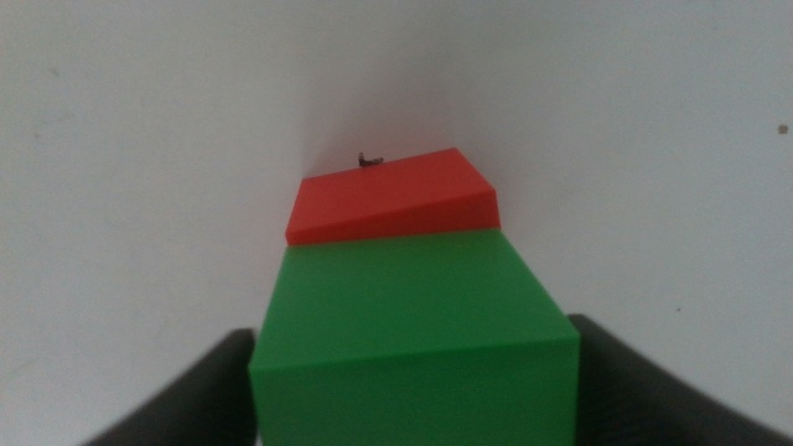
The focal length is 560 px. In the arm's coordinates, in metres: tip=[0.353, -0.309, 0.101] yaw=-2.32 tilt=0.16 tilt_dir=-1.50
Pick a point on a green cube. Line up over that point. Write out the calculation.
Green cube: pixel (415, 335)
Going straight down, the gripper lands at: (420, 360)
Gap right in the image: about -0.004 m
Gap up in the image: about 0.017 m
Image right, in the arm's axes = (cos(yaw), sin(yaw)) = (cos(-2.32), sin(-2.32)) = (-0.681, -0.732)
Image up, in the arm's axes = (-sin(yaw), cos(yaw)) = (0.732, -0.681)
Move = gap right * image right + gap up * image up = -0.004 * (-0.681, -0.732) + 0.017 * (0.732, -0.681) = (0.015, -0.009) m
New position = tip + move = (0.353, -0.309) + (0.015, -0.009) = (0.368, -0.318) m
Length of the move = sqrt(0.015^2 + (-0.009)^2) = 0.017 m
Lined up before the move (within 0.02 m)? 0.017 < 0.02, so yes
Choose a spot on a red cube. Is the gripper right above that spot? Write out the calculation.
Red cube: pixel (390, 201)
Going straight down, the gripper lands at: (420, 360)
Gap right in the image: about -0.003 m
Gap up in the image: about 0.030 m
Image right, in the arm's axes = (cos(yaw), sin(yaw)) = (cos(-2.32), sin(-2.32)) = (-0.681, -0.732)
Image up, in the arm's axes = (-sin(yaw), cos(yaw)) = (0.732, -0.681)
Move = gap right * image right + gap up * image up = -0.003 * (-0.681, -0.732) + 0.030 * (0.732, -0.681) = (0.024, -0.018) m
New position = tip + move = (0.353, -0.309) + (0.024, -0.018) = (0.377, -0.327) m
Length of the move = sqrt(0.024^2 + (-0.018)^2) = 0.030 m
Lined up (within 0.02 m)? 0.030 >= 0.02, so no
